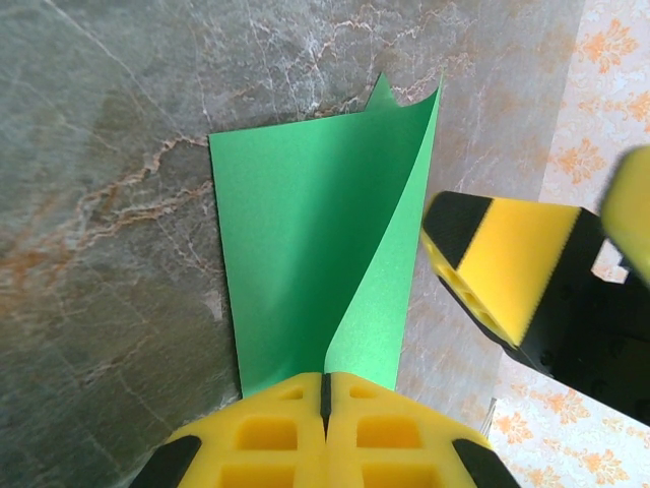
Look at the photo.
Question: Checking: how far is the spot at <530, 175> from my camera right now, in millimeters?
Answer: ~403mm.

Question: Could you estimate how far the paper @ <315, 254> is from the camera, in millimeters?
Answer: ~101mm.

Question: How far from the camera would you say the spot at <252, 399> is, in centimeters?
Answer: ~8cm.

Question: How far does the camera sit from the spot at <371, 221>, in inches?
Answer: ~4in.

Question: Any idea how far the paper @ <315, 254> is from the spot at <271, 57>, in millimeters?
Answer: ~46mm.

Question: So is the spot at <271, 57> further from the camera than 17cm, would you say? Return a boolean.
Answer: False

